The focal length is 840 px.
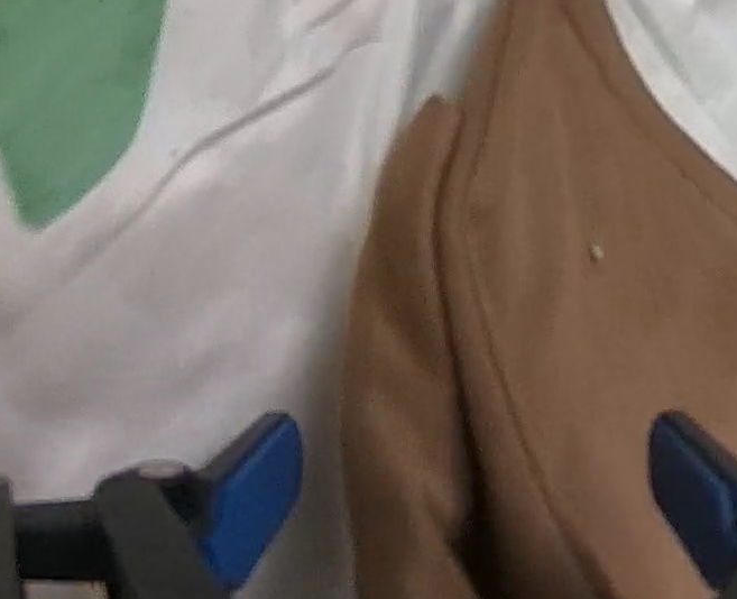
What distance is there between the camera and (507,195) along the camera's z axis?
0.192 metres

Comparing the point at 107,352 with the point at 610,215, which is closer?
the point at 107,352

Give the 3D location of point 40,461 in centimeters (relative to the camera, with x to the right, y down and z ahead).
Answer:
(-6.2, 3.1, 14.6)

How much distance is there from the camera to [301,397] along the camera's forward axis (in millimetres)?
176

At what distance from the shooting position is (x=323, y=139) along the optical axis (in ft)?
0.578

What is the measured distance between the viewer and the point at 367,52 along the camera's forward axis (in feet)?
0.590

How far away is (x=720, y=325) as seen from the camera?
255 mm

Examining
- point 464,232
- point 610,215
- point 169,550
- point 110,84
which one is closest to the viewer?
point 169,550

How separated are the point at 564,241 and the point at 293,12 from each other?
0.295 ft

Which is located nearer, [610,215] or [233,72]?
[233,72]

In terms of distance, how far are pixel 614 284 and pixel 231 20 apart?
0.126 metres

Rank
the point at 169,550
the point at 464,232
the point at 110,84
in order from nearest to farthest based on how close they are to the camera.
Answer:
the point at 169,550 < the point at 110,84 < the point at 464,232

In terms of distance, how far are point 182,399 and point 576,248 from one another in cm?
10.8

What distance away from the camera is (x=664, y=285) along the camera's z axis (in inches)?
9.30

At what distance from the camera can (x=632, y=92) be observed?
0.744 feet

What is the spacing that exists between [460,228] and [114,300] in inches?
2.79

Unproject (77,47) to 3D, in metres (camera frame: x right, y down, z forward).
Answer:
(-0.053, -0.044, 0.139)

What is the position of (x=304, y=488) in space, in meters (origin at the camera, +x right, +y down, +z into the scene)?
(-0.014, 0.040, 0.174)

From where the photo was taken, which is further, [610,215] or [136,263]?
[610,215]

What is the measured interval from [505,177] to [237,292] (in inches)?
2.70

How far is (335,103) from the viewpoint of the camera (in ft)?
0.581

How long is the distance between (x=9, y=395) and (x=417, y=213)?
8.8cm

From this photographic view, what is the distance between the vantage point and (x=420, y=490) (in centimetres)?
15.5
